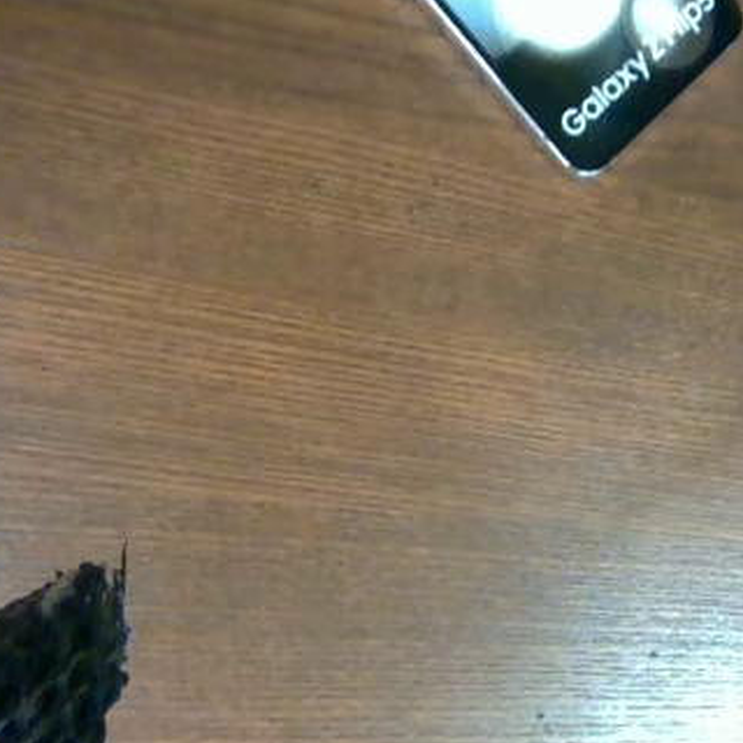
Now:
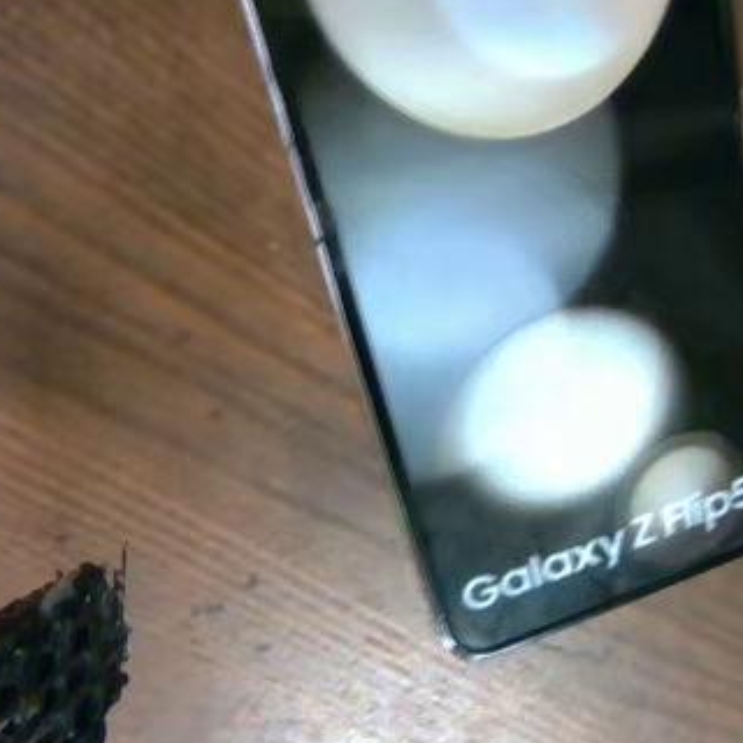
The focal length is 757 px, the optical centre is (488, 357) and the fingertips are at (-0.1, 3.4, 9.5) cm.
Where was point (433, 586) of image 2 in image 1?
[540, 128]
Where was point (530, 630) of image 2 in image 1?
[620, 140]
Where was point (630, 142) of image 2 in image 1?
out of view
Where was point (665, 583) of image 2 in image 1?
[688, 80]
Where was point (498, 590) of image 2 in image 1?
[583, 117]
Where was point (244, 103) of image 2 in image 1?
out of view
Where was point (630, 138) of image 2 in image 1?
out of view
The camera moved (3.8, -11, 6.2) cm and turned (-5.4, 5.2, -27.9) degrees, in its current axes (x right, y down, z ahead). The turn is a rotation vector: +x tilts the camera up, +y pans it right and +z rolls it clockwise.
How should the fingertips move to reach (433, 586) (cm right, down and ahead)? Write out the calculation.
Match in image 1: (540, 128)
Lens distortion: small
Without the rotation = (540, 128) rotated by (5.4, -5.2, 27.9) degrees = (595, 89)
Parallax in y = 89 - 586 = -497 px
Pixels from centre = 89 - 357 = -268 px
Depth = (focal length · move down - pixels from centre · move ahead) / parallax = (757 · (-11) - (-268) · 6.2) / (-497) = (-8327 - (-1661.6)) / (-497) = -6665.4 / (-497) = 13.4 cm
Right of the camera = (x - centre x) · depth / focal length = (433 - 488) · 13.4 / 757 = -1.0 cm
Down from the camera = (y - centre y) · depth / focal length = (586 - 357) · 13.4 / 757 = 4.1 cm
From the fingertips = (right, down, depth) - fingertips = (-1.0, 4.1, 13.4) - (-0.1, 3.4, 9.5) = (-0.9, 0.7, 3.9) cm
Would the fingertips close on that exact spot? no
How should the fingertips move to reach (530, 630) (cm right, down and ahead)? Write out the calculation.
Match in image 1: (620, 140)
Lens distortion: small
Without the rotation = (620, 140) rotated by (5.4, -5.2, 27.9) degrees = (659, 140)
Parallax in y = 140 - 630 = -490 px
Pixels from centre = 140 - 357 = -217 px
Depth = (focal length · move down - pixels from centre · move ahead) / parallax = (757 · (-11) - (-217) · 6.2) / (-490) = (-8327 - (-1345.4)) / (-490) = -6981.6 / (-490) = 14.2 cm
Right of the camera = (x - centre x) · depth / focal length = (530 - 488) · 14.2 / 757 = 0.8 cm
Down from the camera = (y - centre y) · depth / focal length = (630 - 357) · 14.2 / 757 = 5.1 cm
From the fingertips = (right, down, depth) - fingertips = (0.8, 5.1, 14.2) - (-0.1, 3.4, 9.5) = (0.9, 1.7, 4.7) cm
Would the fingertips close on that exact spot? no
